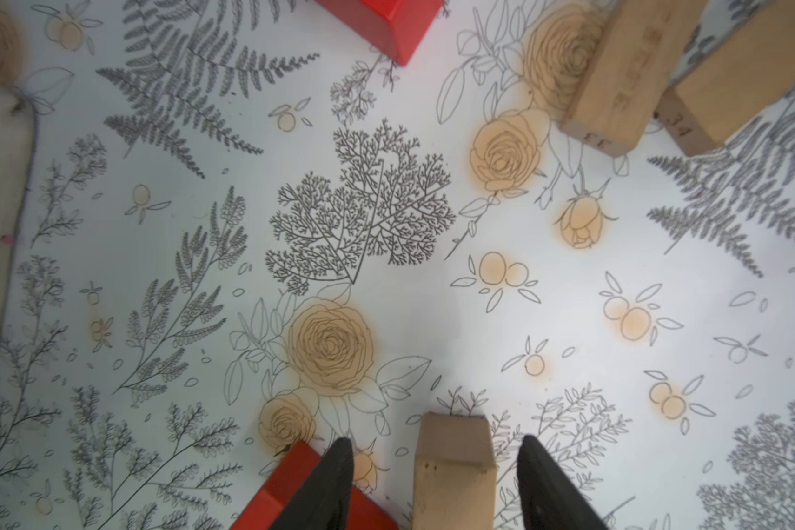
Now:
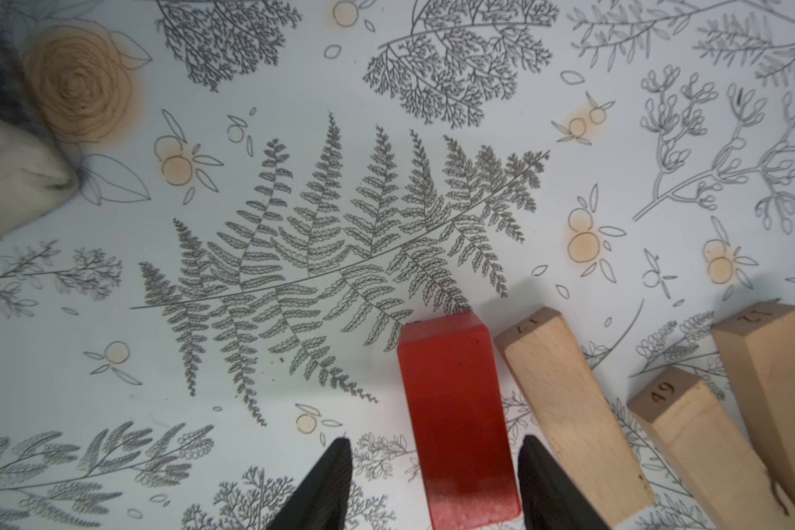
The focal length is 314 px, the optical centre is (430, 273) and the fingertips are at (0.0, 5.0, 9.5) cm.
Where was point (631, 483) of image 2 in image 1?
out of view
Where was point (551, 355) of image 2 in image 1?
out of view
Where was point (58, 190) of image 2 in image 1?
[20, 112]
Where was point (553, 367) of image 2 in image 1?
out of view
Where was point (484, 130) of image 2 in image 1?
out of view
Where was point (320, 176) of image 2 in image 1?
out of view
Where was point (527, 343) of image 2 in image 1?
out of view
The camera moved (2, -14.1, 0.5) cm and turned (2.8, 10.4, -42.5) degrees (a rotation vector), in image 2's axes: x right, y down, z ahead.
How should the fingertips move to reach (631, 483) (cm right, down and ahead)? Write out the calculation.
Match in image 1: out of view, so can't triangulate
Depth by eye ≈ 11.3 cm
Right of the camera ≈ 7.3 cm
Down from the camera ≈ 7.1 cm
Offset = (right, down, depth) - fingertips = (7.3, 7.1, 11.3) - (0.0, 5.0, 9.5) = (7.3, 2.1, 1.8) cm
Between the fingers? no
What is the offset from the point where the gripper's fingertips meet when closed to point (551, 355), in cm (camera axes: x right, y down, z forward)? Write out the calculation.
Match in image 1: out of view, so can't triangulate
Depth by eye ≈ 11.1 cm
Right of the camera ≈ 4.3 cm
Down from the camera ≈ 2.7 cm
Offset = (right, down, depth) - fingertips = (4.3, 2.7, 11.1) - (0.0, 5.0, 9.5) = (4.3, -2.3, 1.6) cm
Between the fingers? no
